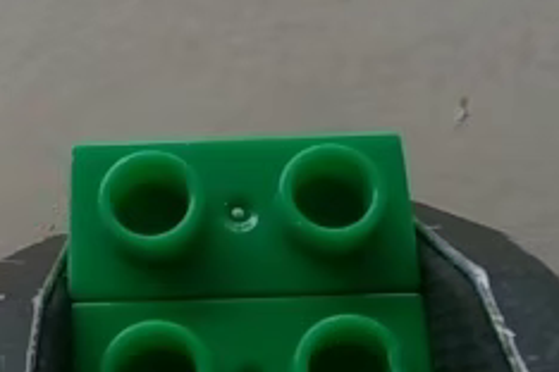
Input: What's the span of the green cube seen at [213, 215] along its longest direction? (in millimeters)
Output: Roughly 32 millimeters.
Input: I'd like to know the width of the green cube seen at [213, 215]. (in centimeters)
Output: Probably around 1.5 centimeters.
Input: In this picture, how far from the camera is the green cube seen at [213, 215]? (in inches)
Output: 3.5 inches.
